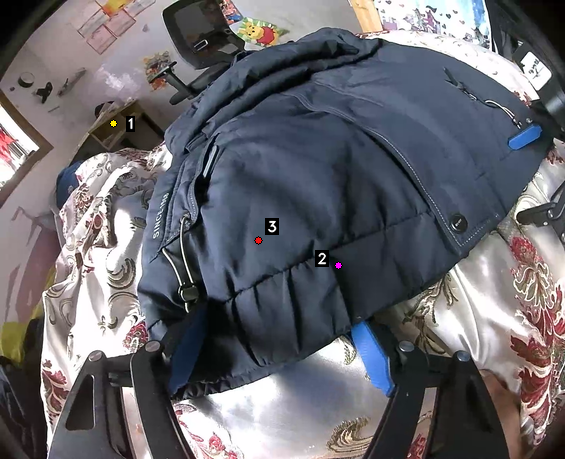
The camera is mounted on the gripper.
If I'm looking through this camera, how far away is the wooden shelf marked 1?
838mm.
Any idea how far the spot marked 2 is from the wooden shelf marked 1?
1446mm.
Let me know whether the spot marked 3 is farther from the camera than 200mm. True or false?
False.
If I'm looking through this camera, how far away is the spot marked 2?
99mm.
